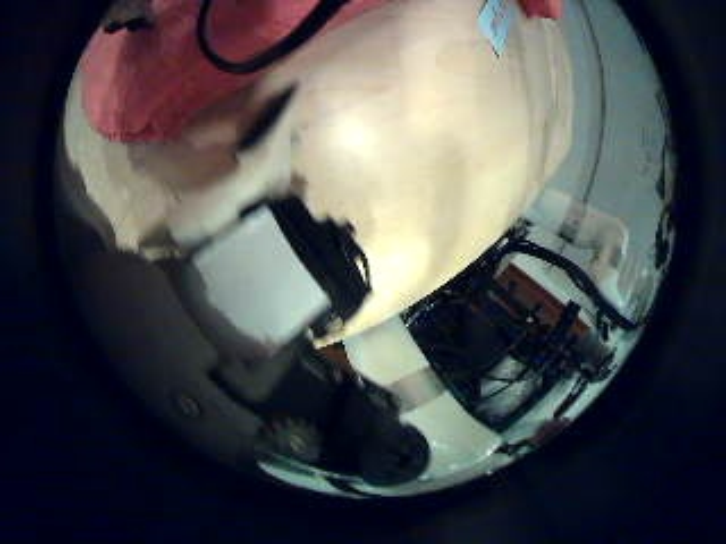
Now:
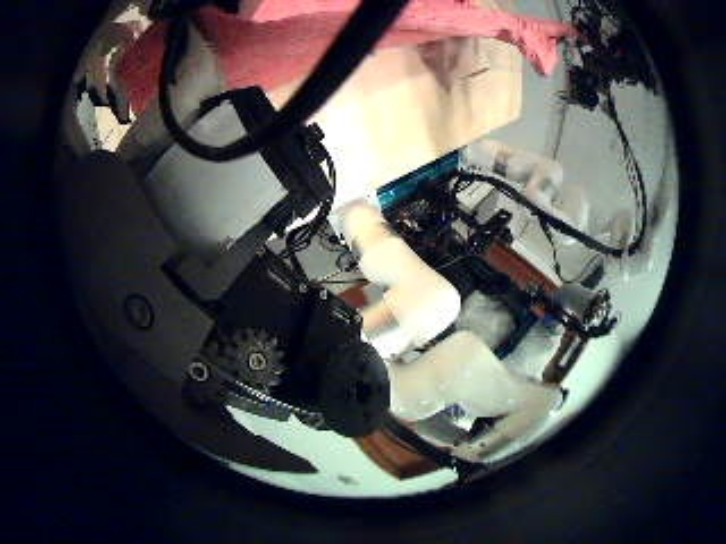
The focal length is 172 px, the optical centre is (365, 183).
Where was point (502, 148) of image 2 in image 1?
[572, 203]
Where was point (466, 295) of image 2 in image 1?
[497, 362]
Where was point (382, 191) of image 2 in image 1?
hidden
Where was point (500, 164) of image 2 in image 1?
[569, 227]
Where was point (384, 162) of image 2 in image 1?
[429, 275]
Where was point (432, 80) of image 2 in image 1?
[519, 112]
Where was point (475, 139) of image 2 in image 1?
[539, 191]
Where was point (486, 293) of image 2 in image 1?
[520, 359]
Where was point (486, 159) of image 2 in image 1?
[551, 220]
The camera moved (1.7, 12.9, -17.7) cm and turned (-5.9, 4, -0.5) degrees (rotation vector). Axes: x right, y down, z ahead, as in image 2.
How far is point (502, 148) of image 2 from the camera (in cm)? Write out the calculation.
Same point in image 1: (572, 203)
Lens distortion: too large to triangulate
Depth ~ 41.8 cm
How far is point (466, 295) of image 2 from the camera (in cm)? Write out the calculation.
Same point in image 1: (497, 362)
Lens distortion: too large to triangulate
Depth ~ 54.7 cm
